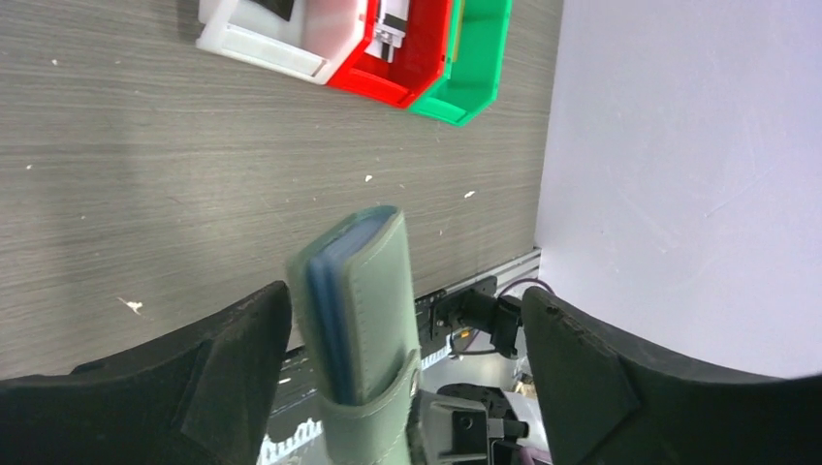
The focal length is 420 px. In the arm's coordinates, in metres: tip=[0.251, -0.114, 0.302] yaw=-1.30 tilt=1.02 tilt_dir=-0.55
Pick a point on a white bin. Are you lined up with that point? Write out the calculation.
White bin: pixel (330, 26)
Going straight down, the gripper lands at: (130, 198)
Gap right in the image ≈ 0.167 m
Gap up in the image ≈ 0.143 m
Image right, in the arm's axes = (cos(yaw), sin(yaw)) = (cos(-1.30), sin(-1.30)) = (0.267, -0.964)
Image up, in the arm's axes = (-sin(yaw), cos(yaw)) = (0.964, 0.267)
Move = gap right · image right + gap up · image up = 0.167 · (0.267, -0.964) + 0.143 · (0.964, 0.267) = (0.182, -0.123) m
New position = tip + move = (0.251, -0.114) + (0.182, -0.123) = (0.433, -0.237) m
Length of the move = √(0.182² + (-0.123)²) = 0.220 m
Lined up (within 0.02 m)? 0.220 ≥ 0.02, so no
